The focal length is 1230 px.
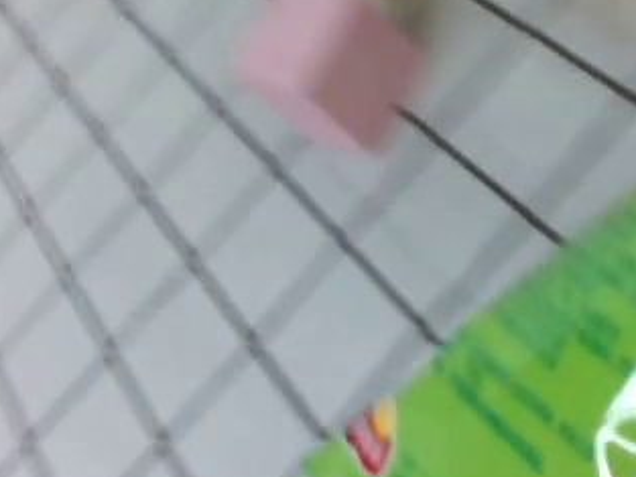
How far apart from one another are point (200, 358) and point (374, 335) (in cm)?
6.4

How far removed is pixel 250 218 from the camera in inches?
14.88

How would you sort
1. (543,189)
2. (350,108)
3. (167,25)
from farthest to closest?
(167,25) > (350,108) > (543,189)

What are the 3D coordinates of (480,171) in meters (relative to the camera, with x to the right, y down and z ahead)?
(0.043, -0.018, 0.326)

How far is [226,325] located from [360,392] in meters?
0.061

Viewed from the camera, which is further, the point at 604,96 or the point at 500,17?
the point at 500,17

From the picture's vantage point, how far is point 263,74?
1.123 feet

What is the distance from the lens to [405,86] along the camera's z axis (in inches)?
14.01

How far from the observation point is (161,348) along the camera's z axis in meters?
0.376

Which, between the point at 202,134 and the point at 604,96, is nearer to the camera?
the point at 604,96

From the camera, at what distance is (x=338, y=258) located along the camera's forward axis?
346 mm

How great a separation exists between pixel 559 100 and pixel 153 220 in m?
0.150

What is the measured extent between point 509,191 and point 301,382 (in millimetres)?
76

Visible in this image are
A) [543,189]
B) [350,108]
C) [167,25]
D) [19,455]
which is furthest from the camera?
[167,25]

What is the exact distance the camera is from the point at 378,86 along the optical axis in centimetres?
34.8

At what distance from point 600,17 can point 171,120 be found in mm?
165

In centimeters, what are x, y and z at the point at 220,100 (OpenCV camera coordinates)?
(-3.2, -4.6, 41.7)

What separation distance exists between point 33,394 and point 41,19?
0.189 meters

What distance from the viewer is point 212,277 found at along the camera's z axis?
1.236ft

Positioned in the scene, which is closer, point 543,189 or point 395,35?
point 543,189

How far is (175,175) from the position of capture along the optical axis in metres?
0.413

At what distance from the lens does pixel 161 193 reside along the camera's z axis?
0.413 meters

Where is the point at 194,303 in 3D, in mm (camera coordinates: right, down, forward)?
(-37, 20, 377)
